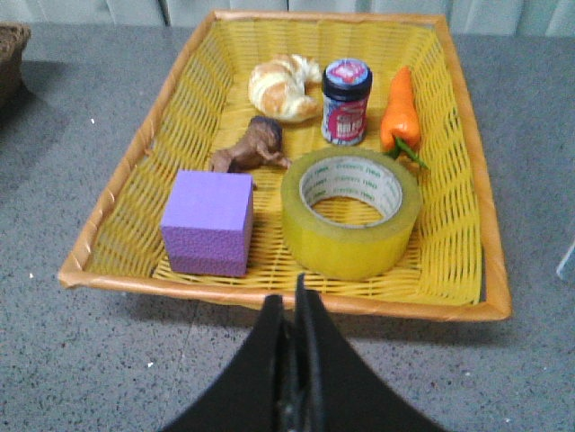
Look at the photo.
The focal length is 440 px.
Q1. Looking at this photo, what's the depth of the squat translucent yellow tape roll near (352, 211), in millimetres? Answer in JSON.
A1. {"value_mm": 402}

Q2. Is the spot at (556, 202) more distant from the camera than 240 mm? Answer in JSON.
A2. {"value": true}

Q3. Judging from the image, how far is the spot at (75, 28) from the squat translucent yellow tape roll near (352, 211), in millimetres? Answer in JSON.
A3. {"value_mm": 569}

Q4. Depth to the spot at (538, 328), please. Give it in millimetres. Answer in JSON.
A4. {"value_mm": 327}

Q5. So how far away from us is the spot at (455, 228) in this picture, in millimetres? Answer in JSON.
A5. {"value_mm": 342}

